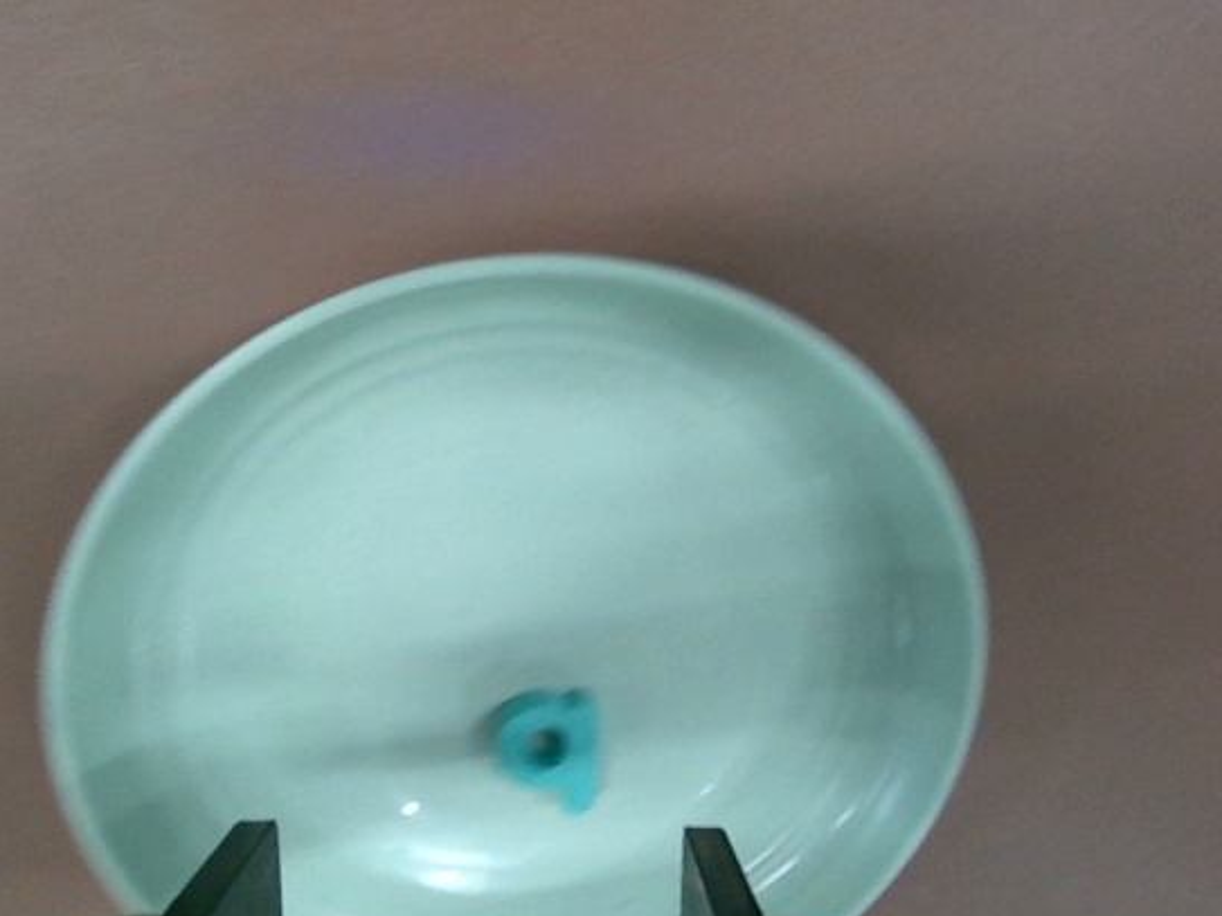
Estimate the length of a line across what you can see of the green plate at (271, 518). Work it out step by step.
Real size ~ 19.5 cm
Edge pixels: (116, 897), (908, 415)
Size in the image = sqrt((908 - 116)**2 + (897 - 415)**2) = 927 px
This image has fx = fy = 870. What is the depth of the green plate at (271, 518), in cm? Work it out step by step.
Distance from the camera = focal length * real size / size in the image = 870 * 19.5 / 927 = 18.3 cm
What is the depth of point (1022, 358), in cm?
19.0
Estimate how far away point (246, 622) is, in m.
0.19
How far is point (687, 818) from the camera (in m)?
0.23
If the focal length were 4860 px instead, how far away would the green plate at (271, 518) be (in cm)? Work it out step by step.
Distance from the camera = focal length * real size / size in the image = 4860 * 19.5 / 927 = 102.2 cm
